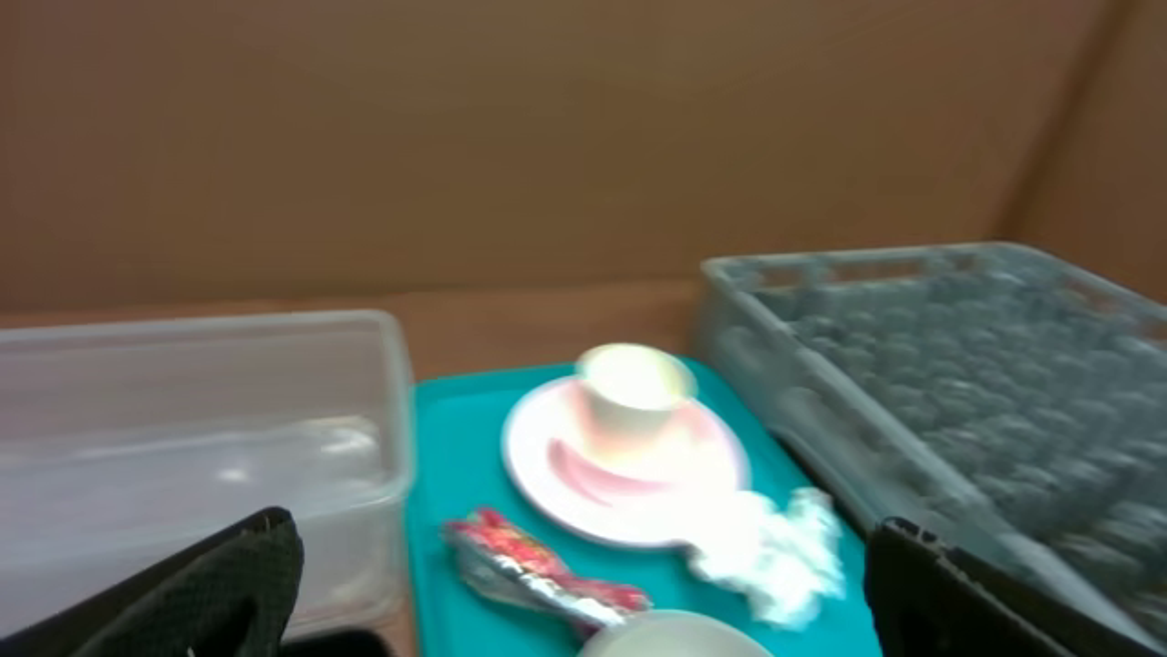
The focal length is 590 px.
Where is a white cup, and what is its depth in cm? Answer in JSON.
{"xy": [639, 384], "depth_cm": 41.8}
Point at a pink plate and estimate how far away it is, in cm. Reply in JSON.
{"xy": [622, 511], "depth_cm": 41.8}
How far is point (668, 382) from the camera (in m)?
0.425
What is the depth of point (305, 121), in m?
0.548
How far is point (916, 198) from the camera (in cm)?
85.3
